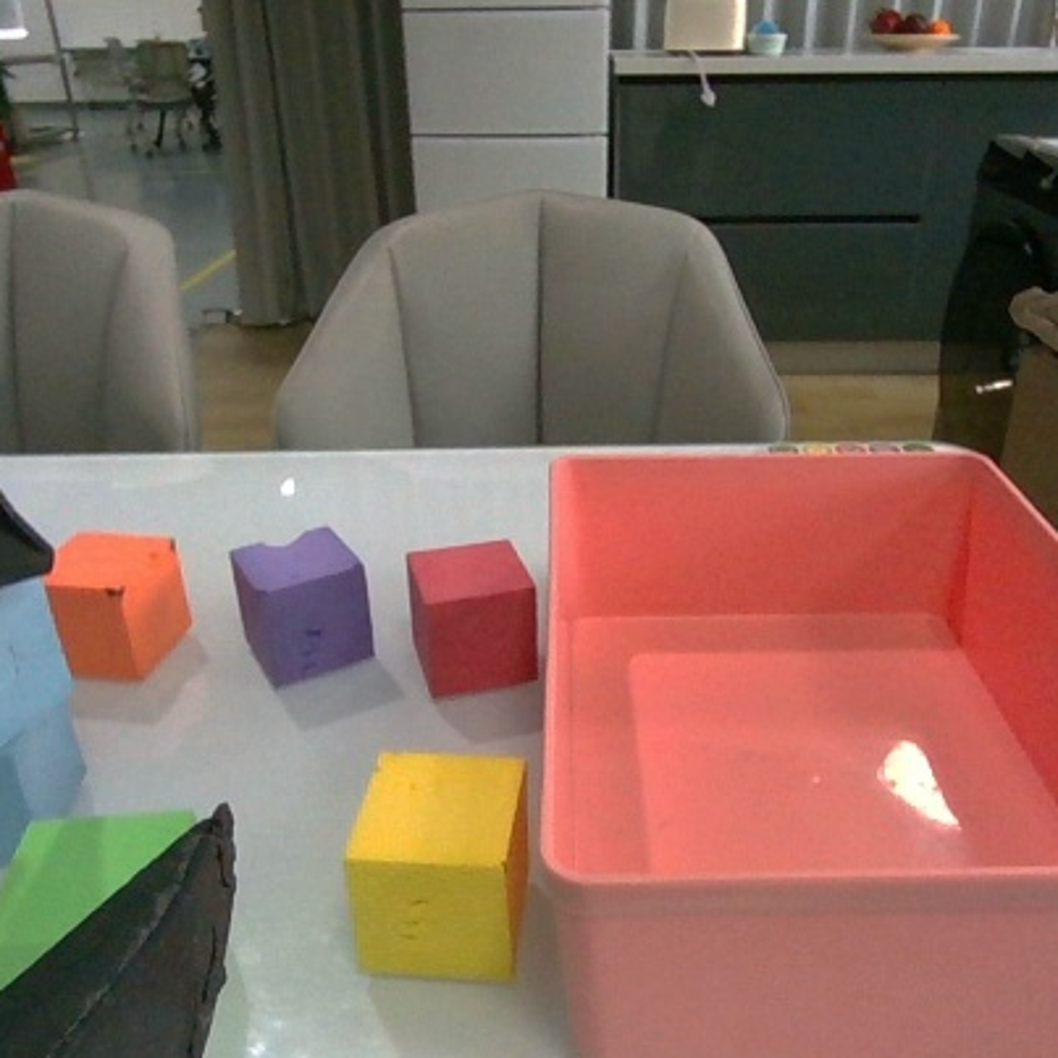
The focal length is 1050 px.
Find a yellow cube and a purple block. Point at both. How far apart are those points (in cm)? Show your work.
Yellow cube: pixel (437, 849), depth ≈ 38.1 cm
Purple block: pixel (303, 592), depth ≈ 56.0 cm
Offset in the image plane ≈ 13.0 cm
Depth offset = 56.0 − 38.1 = 17.9 cm
Total distance = √(offset in the image plane² + depth offset²) = √(13.0² + 17.9²) = 22.1 cm
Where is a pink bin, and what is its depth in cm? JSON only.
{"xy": [849, 715], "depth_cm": 54.9}
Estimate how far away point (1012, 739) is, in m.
0.526
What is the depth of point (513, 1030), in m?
0.388
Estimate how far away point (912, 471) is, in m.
0.585
